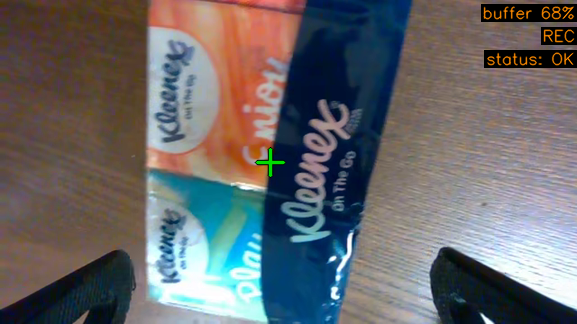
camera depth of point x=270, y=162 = 3 inches.
